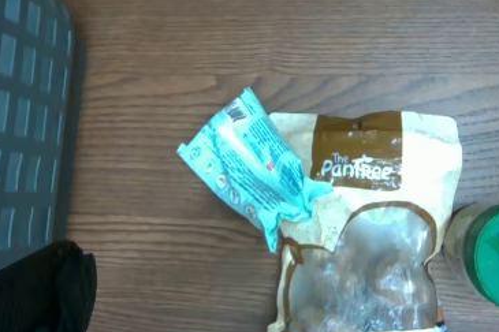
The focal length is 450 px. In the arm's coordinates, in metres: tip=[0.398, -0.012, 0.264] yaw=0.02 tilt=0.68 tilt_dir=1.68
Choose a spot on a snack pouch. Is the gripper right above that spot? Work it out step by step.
Snack pouch: pixel (357, 295)
Spot straight below the gripper: (322, 227)
Offset right in the image ≈ 0.024 m
Offset up in the image ≈ -0.046 m
Image right, in the arm's axes = (cos(yaw), sin(yaw)) = (cos(0.02), sin(0.02)) = (1.000, 0.020)
Image up, in the arm's axes = (-sin(yaw), cos(yaw)) = (-0.020, 1.000)
Move = offset right × image right + offset up × image up = 0.024 × (1.000, 0.020) + (-0.046) × (-0.020, 1.000) = (0.025, -0.046) m
Target = tip + move = (0.398, -0.012) + (0.025, -0.046) = (0.423, -0.058) m
Length of the move = √(0.025² + (-0.046)²) = 0.052 m
Lined up (within 0.02 m)? 0.052 ≥ 0.02, so no
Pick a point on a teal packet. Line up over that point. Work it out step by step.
Teal packet: pixel (238, 156)
Spot straight below the gripper: (322, 227)
Offset right in the image ≈ -0.063 m
Offset up in the image ≈ 0.052 m
Image right, in the arm's axes = (cos(yaw), sin(yaw)) = (cos(0.02), sin(0.02)) = (1.000, 0.020)
Image up, in the arm's axes = (-sin(yaw), cos(yaw)) = (-0.020, 1.000)
Move = offset right × image right + offset up × image up = -0.063 × (1.000, 0.020) + 0.052 × (-0.020, 1.000) = (-0.064, 0.051) m
Target = tip + move = (0.398, -0.012) + (-0.064, 0.051) = (0.334, 0.039) m
Length of the move = √((-0.064)² + 0.051²) = 0.082 m
Lined up already (within 0.02 m)? 0.082 ≥ 0.02, so no
